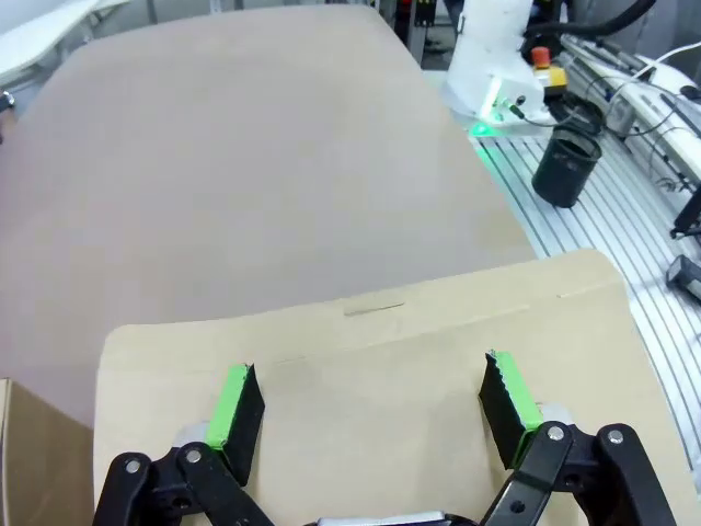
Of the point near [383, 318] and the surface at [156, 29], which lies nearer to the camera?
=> The point near [383, 318]
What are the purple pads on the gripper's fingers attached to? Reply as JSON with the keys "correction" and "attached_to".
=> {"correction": "The pads are green and black, not purple.", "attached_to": "black jointed gripper arms"}
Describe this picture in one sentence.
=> An open two-fingered gripper with green and black pads is over a tan, cardboard-like sheet, with a wide brownish surface beyond it and a white machine base, cables and a black cylindrical container on grooved metal to the right.
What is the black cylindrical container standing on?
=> It is standing on a grooved, silvery metal surface.
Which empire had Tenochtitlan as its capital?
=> The Aztec Empire
